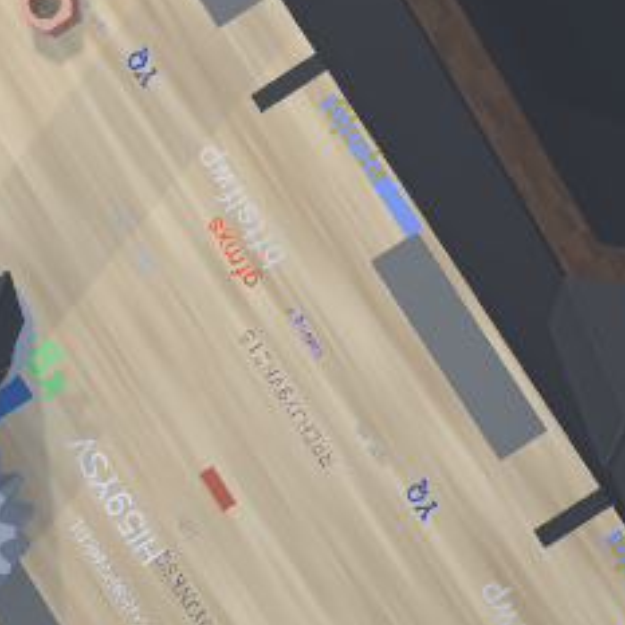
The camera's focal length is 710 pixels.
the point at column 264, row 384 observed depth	236 mm
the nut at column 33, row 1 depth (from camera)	209 mm
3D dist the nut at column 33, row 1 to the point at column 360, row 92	108 mm
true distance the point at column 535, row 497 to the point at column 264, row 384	92 mm
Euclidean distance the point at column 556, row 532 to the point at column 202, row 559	112 mm
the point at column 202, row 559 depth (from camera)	246 mm
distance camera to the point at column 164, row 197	225 mm
